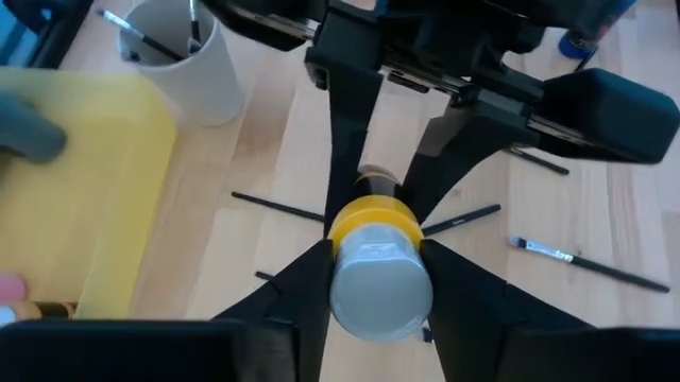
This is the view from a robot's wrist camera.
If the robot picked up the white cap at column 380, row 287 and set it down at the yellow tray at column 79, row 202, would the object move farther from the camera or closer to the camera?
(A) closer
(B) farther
B
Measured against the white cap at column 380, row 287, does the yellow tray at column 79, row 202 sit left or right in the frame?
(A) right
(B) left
B
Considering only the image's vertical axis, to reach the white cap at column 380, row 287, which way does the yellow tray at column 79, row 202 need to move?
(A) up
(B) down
B
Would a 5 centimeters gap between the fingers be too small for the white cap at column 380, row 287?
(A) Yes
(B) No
B
